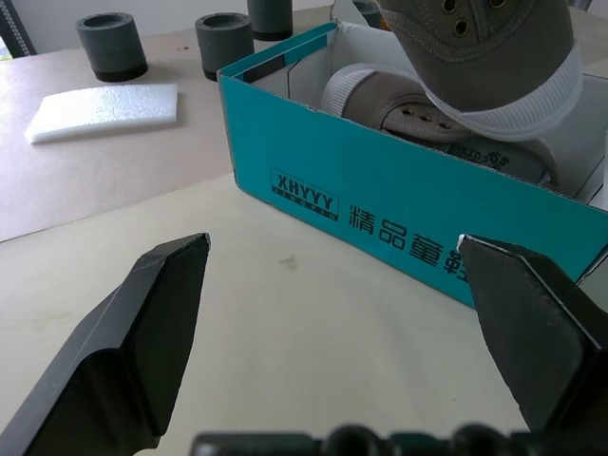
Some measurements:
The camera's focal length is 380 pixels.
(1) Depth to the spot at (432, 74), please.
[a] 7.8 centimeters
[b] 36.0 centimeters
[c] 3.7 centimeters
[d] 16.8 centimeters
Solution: d
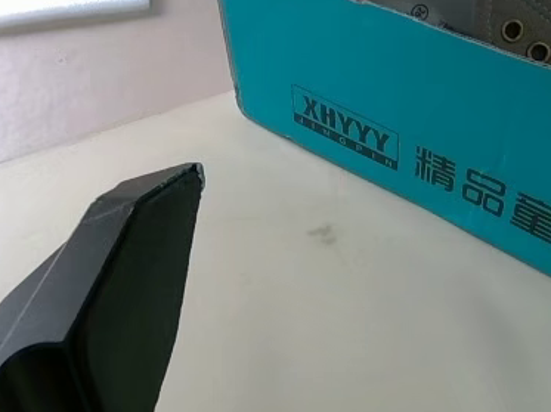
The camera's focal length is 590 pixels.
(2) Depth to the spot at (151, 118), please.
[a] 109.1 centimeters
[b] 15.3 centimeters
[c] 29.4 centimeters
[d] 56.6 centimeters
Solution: c
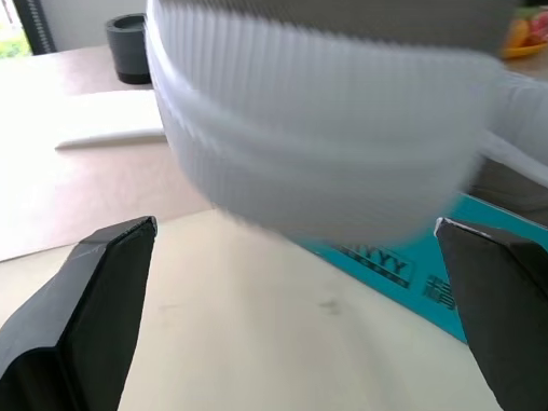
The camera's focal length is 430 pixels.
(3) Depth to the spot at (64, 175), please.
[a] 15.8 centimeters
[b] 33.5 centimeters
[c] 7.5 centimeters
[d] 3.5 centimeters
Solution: b
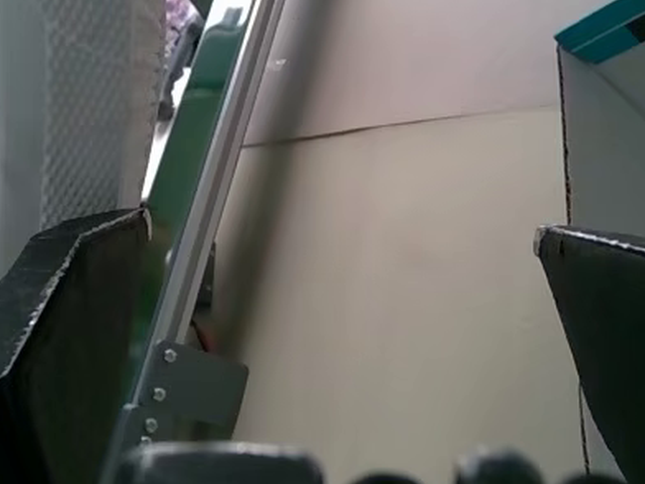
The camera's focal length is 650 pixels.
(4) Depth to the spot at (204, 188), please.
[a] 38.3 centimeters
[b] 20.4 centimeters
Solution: a
